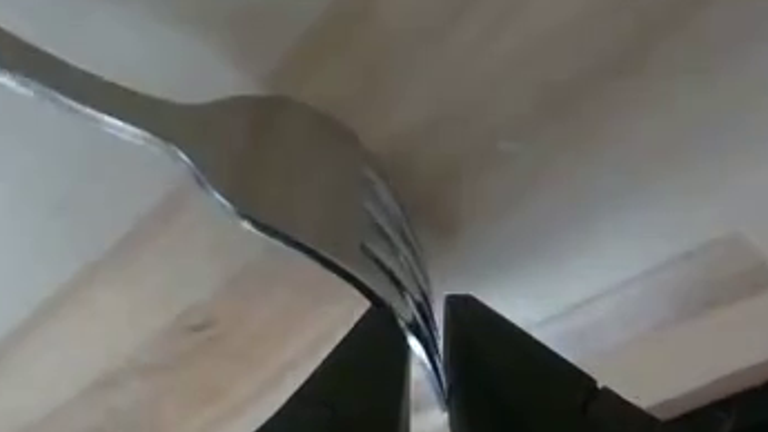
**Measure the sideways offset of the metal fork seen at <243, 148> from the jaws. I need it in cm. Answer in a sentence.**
The sideways correction needed to align the end effector with the metal fork seen at <243, 148> is 2.4 centimeters left.

